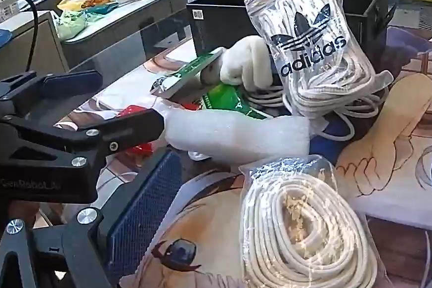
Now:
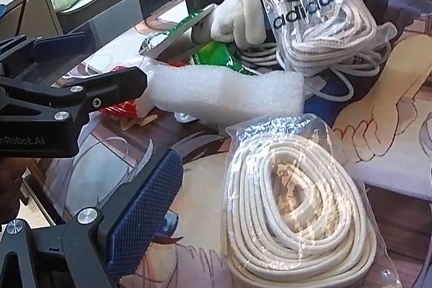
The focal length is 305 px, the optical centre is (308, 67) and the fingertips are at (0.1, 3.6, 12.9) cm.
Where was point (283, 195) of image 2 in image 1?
[293, 226]
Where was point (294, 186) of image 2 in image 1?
[303, 219]
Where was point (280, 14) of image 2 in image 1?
[287, 63]
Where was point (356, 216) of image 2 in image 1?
[358, 244]
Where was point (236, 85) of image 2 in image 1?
[248, 129]
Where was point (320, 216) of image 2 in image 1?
[326, 244]
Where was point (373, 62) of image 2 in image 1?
[373, 103]
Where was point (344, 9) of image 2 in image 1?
[346, 59]
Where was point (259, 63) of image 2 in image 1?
[266, 104]
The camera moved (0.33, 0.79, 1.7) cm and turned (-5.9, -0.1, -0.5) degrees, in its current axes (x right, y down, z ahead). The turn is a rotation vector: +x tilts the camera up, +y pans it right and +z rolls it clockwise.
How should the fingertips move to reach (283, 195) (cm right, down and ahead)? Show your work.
In image 1: (293, 226)
Lens distortion: large, but it mostly cancels out here
Corrected for the turn = (293, 226) rotated by (5.9, 0.1, 0.5) degrees = (293, 188)
Parallax in x = 293 - 283 = 10 px
Pixels from centre = 293 - 308 = -15 px
Depth = (focal length * move right - pixels from centre * move ahead) / parallax = (305 * 0.33 - (-15) * 1.7) / 10 = (100.65 - (-25.5)) / 10 = 126.15 / 10 = 12.6 cm
Right of the camera ~ -1.1 cm
Down from the camera ~ 5.6 cm
Offset = (right, down, depth) - fingertips = (-1.1, 5.6, 12.6) - (0.1, 3.6, 12.9) = (-1.2, 2.0, -0.3) cm
If I closed now, would that point be between the fingertips? no
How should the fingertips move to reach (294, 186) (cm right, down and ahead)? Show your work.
In image 1: (303, 219)
Lens distortion: too large to triangulate
Depth by eye ~ 12.4 cm
Right of the camera ~ -0.6 cm
Down from the camera ~ 5.1 cm
Offset = (right, down, depth) - fingertips = (-0.6, 5.1, 12.4) - (0.1, 3.6, 12.9) = (-0.7, 1.5, -0.5) cm
If I closed now, would that point be between the fingertips? maybe
